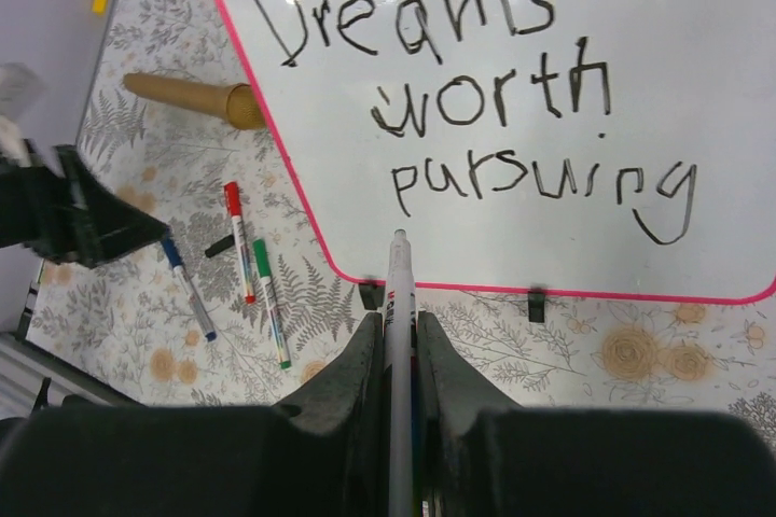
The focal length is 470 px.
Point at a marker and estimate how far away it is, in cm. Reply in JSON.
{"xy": [260, 253], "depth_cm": 50.5}
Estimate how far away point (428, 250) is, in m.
0.39
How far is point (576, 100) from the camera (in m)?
0.28
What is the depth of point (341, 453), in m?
0.05
